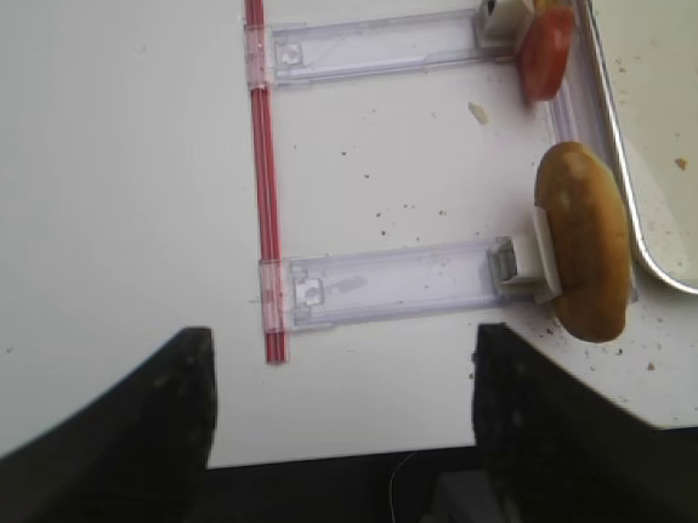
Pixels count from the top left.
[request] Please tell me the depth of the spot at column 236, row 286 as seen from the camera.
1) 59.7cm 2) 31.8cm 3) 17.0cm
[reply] 2
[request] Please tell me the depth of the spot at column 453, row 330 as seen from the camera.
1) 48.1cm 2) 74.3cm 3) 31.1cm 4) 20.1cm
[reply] 3
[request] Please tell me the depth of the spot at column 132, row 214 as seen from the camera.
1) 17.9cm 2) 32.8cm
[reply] 2
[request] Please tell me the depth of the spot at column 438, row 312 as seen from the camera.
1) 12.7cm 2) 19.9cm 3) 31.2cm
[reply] 3
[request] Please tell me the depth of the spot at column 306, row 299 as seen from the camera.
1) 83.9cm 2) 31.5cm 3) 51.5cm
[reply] 2
